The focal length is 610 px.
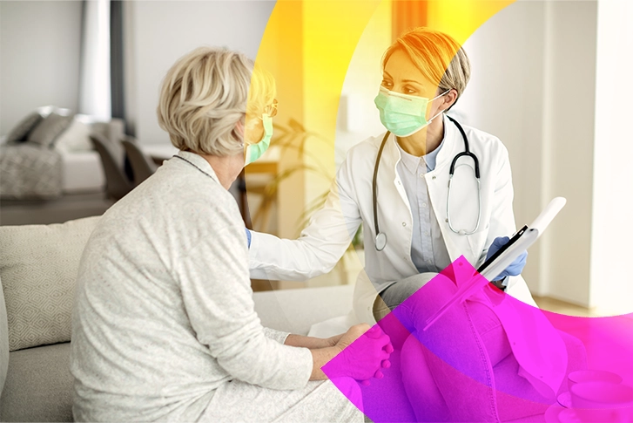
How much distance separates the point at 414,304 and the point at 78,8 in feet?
24.6

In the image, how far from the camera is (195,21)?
20.3 feet

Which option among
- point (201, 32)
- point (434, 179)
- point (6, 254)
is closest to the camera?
point (434, 179)

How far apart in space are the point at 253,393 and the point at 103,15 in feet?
21.4

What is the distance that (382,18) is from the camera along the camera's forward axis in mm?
1144

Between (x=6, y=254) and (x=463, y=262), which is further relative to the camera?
(x=6, y=254)

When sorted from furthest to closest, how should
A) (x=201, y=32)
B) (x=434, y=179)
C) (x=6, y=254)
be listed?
1. (x=201, y=32)
2. (x=6, y=254)
3. (x=434, y=179)

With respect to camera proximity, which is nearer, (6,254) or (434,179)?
(434,179)

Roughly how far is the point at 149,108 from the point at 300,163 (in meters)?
5.18

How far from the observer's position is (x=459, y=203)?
1.10m

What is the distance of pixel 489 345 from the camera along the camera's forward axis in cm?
115

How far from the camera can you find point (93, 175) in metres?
5.30

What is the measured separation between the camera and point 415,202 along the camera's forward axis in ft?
3.89

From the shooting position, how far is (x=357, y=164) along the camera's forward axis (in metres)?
1.22

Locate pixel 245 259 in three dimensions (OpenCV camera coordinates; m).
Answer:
(-0.11, 0.08, 0.96)

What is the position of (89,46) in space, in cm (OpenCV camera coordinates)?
(-270, -195, 720)

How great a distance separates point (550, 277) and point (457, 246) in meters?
0.18

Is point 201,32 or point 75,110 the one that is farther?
point 75,110

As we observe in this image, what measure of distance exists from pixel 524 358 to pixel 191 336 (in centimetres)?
61

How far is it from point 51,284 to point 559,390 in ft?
3.88

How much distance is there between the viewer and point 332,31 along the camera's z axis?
1197mm

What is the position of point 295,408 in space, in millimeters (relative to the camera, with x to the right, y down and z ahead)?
(-36, 337, 1038)

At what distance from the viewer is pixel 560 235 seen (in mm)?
979
